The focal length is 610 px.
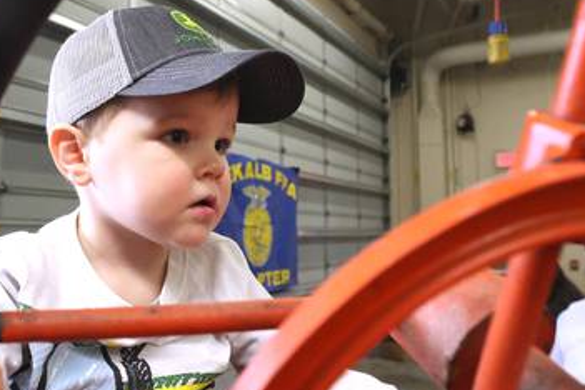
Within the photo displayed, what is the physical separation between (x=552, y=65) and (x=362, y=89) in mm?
1562

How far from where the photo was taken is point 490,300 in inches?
13.6

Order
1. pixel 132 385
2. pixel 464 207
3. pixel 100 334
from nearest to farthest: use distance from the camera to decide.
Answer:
pixel 464 207 < pixel 100 334 < pixel 132 385

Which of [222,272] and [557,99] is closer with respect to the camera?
[557,99]

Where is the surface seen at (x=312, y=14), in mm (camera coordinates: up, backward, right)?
(1238, -4248, 111)

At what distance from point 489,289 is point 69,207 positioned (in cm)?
217

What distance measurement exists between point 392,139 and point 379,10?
47.2 inches

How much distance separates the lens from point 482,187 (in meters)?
0.26

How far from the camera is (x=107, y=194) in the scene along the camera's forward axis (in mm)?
711

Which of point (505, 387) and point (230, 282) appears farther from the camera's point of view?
point (230, 282)

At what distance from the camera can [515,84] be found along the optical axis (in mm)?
5658

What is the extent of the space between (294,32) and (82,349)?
11.7 feet

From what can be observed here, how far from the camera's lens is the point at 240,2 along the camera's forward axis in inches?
134

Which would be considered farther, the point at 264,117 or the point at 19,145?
the point at 19,145

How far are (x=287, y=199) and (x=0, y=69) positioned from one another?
310 cm

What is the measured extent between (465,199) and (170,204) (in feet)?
1.57

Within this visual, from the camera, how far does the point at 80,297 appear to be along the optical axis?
0.76m

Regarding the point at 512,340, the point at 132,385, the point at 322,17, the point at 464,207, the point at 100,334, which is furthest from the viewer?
the point at 322,17

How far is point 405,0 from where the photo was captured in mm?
5950

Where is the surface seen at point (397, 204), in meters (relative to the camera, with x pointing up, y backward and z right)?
(-0.08, -5.86, 0.91)

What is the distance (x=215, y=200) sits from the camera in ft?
2.38

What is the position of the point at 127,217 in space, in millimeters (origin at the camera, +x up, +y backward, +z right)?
(-27, -705, -197)

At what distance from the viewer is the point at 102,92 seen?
2.25 ft
